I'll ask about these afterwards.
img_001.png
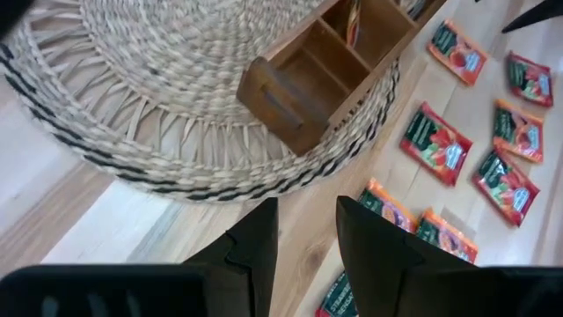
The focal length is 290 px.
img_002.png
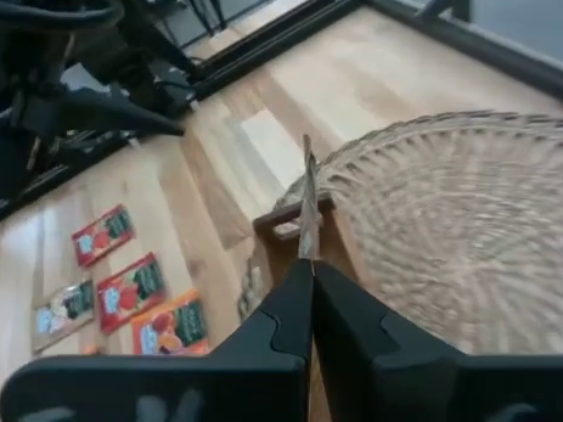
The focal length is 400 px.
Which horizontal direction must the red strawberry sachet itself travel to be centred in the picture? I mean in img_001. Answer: left
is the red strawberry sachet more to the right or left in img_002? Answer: left
